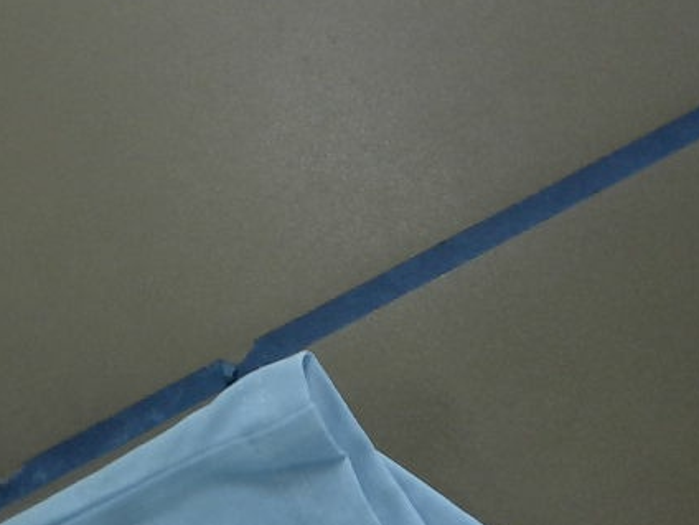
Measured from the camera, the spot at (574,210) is 10 inches away.
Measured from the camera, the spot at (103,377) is 9 inches away.
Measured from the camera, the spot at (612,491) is 8 inches away.
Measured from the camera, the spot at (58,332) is 10 inches away.
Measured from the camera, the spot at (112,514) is 8 inches away.
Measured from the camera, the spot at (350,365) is 9 inches away.
